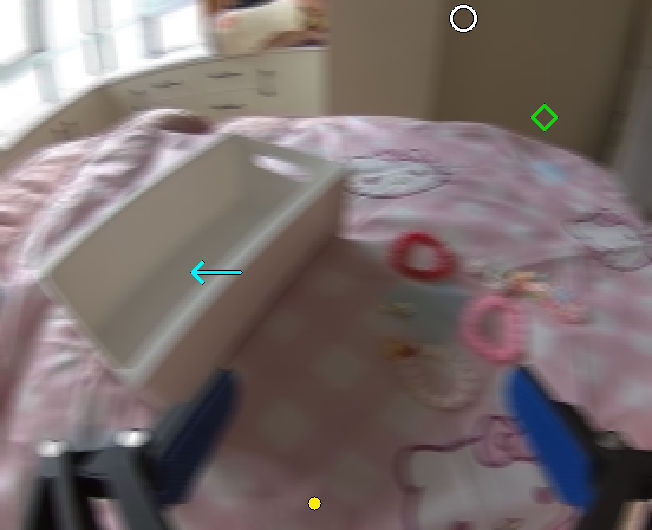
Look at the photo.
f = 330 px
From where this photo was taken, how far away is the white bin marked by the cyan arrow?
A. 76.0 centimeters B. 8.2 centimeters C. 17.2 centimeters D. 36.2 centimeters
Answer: D
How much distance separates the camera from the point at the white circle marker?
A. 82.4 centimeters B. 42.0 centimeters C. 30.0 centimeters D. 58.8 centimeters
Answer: A
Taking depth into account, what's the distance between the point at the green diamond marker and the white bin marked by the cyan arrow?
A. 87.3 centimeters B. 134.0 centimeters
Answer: B
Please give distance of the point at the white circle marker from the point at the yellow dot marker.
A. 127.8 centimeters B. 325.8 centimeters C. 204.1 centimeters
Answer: A
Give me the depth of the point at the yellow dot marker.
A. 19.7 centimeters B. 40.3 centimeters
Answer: A
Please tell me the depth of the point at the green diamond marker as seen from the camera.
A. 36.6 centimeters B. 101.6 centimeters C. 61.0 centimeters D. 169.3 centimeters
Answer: B
